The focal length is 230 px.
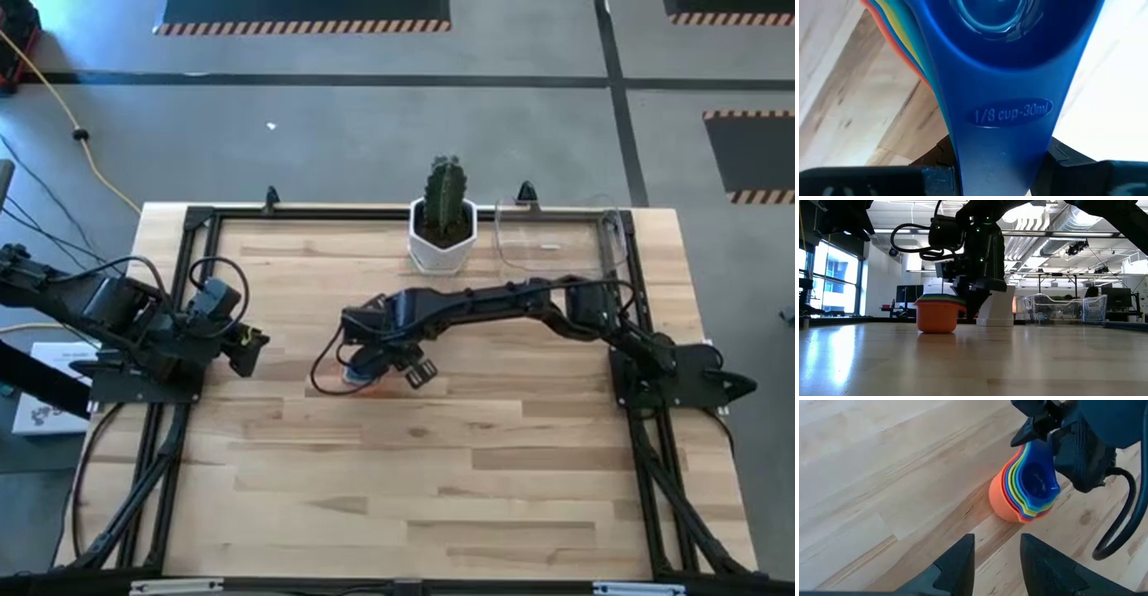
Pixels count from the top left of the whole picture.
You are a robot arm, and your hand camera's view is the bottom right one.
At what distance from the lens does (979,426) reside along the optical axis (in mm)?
374

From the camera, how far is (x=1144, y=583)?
406 millimetres

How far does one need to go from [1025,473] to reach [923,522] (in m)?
0.14

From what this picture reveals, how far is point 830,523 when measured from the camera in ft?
0.86

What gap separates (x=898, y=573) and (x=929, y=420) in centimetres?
21.6

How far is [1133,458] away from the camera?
0.50 metres

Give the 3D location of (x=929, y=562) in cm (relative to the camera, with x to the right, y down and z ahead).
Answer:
(-5.4, 8.0, 28.8)

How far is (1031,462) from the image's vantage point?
0.30 m

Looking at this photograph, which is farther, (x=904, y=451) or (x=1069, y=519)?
(x=1069, y=519)

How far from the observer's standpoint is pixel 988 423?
382 millimetres

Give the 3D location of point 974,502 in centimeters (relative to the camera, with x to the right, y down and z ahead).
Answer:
(0.2, 0.6, 33.3)

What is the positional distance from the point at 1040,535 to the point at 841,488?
280mm

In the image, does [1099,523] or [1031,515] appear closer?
[1031,515]

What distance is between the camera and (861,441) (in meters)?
0.30

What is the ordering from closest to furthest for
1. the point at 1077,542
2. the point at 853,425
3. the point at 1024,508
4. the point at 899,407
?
the point at 1024,508
the point at 853,425
the point at 899,407
the point at 1077,542

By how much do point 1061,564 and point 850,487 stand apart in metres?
0.27

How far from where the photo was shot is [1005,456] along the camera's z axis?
0.38 m
